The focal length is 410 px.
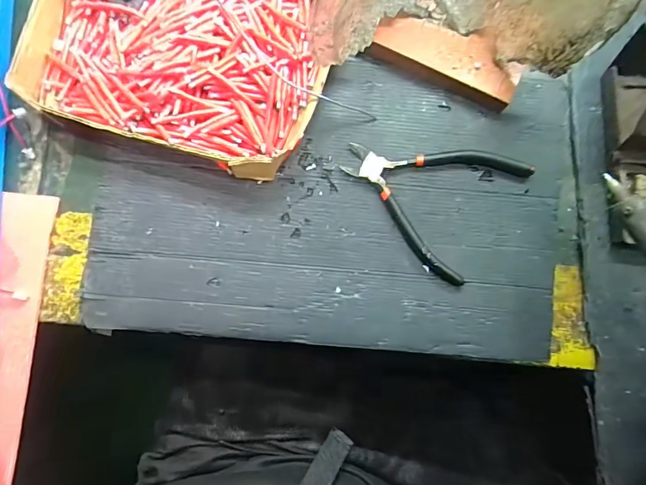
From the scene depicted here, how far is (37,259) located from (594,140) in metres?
0.511

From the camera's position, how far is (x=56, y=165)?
0.365 meters

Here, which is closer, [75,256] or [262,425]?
[75,256]

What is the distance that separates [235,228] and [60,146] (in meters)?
0.174

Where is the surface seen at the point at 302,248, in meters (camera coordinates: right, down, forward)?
(-0.018, 0.005, 0.362)

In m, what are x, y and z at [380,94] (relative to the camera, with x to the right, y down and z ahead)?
(0.053, -0.138, 0.381)

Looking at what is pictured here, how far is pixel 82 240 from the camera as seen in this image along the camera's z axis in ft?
1.179

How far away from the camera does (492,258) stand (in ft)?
1.208

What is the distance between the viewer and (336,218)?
36.6 cm

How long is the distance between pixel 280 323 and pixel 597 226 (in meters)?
0.299

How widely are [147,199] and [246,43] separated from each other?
0.162m

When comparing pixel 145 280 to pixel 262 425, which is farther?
pixel 262 425

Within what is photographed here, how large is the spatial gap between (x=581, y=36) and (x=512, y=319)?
0.230m

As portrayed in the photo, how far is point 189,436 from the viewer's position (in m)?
0.428

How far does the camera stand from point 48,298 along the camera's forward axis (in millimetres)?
351

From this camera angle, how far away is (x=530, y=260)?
37.1 centimetres

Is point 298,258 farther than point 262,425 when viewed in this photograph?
No

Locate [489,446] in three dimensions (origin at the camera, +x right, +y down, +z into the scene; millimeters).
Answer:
(210, 256, 515)

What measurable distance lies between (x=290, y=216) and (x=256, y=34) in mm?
161

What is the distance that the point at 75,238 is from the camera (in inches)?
14.14

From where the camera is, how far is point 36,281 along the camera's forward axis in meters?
0.349
